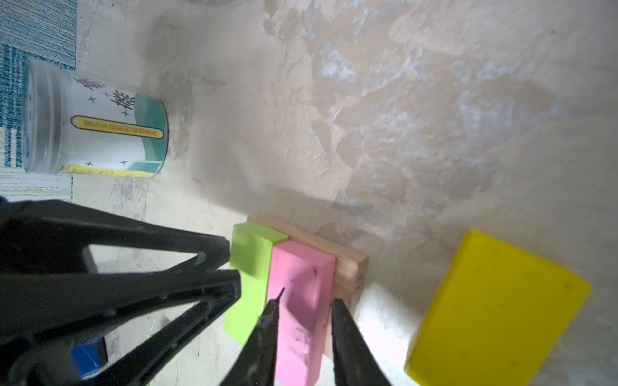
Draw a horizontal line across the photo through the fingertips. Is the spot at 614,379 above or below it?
The spot at 614,379 appears below the fingertips in the photo.
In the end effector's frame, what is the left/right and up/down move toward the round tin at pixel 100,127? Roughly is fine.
Go 17 cm left and 5 cm up.
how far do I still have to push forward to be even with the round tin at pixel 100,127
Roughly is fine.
Roughly 12 cm ahead of the tips.
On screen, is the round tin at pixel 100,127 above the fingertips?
Yes.
